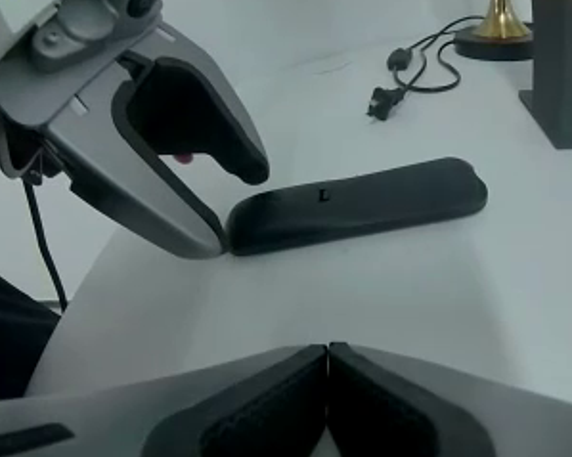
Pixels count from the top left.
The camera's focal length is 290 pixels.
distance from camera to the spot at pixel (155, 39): 5 inches
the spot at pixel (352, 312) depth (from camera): 5 inches
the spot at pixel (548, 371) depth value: 3 inches
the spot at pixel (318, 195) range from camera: 6 inches
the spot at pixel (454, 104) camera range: 9 inches
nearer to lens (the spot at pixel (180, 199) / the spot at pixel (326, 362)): the spot at pixel (326, 362)
